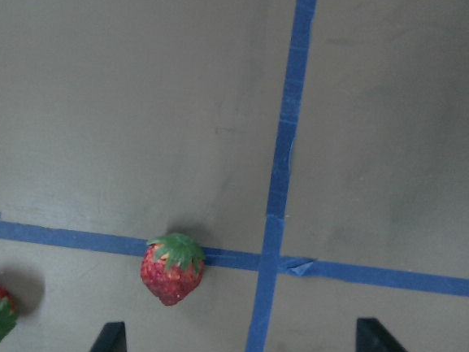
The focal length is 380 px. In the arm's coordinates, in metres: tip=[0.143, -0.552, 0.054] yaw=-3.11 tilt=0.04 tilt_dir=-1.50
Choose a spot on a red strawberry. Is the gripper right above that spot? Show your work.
Red strawberry: at (171, 269)
Spot straight below the gripper: (233, 292)
Offset right in the picture ≈ -0.029 m
Offset up in the picture ≈ 0.022 m
Picture right, in the arm's axes = (cos(yaw), sin(yaw)) = (cos(-3.11), sin(-3.11)) = (-1.000, -0.032)
Picture up, in the arm's axes = (-sin(yaw), cos(yaw)) = (0.032, -1.000)
Move = offset right * picture right + offset up * picture up = -0.029 * (-1.000, -0.032) + 0.022 * (0.032, -1.000) = (0.030, -0.021) m
Target = tip + move = (0.143, -0.552) + (0.030, -0.021) = (0.173, -0.573) m
Distance to move = sqrt(0.030^2 + (-0.021)^2) = 0.037 m
Lined up (within 0.02 m)? 0.037 >= 0.02, so no
